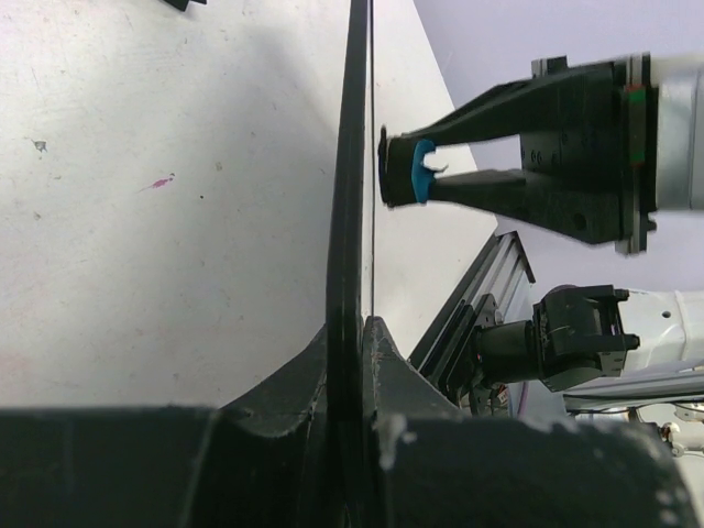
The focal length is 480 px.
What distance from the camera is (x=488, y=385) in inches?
19.64

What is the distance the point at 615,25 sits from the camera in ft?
1.90

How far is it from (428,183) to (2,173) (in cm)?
18.4

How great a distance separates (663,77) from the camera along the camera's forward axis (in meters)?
0.16

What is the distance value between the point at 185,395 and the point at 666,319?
388 millimetres

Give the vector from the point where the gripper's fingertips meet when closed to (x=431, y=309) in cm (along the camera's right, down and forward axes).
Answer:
(7.6, 2.6, 31.1)

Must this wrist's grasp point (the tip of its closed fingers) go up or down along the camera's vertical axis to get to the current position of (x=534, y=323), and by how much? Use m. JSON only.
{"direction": "down", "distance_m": 0.041}

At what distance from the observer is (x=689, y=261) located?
643mm

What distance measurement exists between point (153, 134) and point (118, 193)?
0.137 ft

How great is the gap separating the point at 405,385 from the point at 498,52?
678 millimetres

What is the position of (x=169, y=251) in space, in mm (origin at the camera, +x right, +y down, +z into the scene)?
(-90, -6, 242)

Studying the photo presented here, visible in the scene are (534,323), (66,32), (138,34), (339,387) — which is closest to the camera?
(339,387)

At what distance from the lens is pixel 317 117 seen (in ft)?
1.25

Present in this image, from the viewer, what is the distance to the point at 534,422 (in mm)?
32

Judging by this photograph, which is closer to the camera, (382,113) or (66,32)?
(66,32)

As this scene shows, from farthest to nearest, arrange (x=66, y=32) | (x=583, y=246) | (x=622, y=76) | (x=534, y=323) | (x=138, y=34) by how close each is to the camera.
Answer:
1. (x=583, y=246)
2. (x=534, y=323)
3. (x=138, y=34)
4. (x=66, y=32)
5. (x=622, y=76)

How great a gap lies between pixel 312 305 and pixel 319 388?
9.18 inches

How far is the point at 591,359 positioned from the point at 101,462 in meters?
0.45

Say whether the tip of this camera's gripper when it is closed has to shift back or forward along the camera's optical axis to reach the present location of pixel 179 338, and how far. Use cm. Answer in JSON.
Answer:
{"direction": "forward", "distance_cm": 8.4}

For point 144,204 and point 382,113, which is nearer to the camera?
point 144,204

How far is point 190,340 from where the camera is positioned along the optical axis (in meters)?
0.24

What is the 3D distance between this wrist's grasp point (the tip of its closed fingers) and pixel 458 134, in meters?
0.12

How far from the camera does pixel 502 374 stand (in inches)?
18.91

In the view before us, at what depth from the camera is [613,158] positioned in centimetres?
18.4

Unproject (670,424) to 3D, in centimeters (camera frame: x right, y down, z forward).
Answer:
(89.1, 44.7, 126.9)

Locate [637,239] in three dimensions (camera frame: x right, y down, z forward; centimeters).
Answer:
(12.1, -1.0, 19.4)
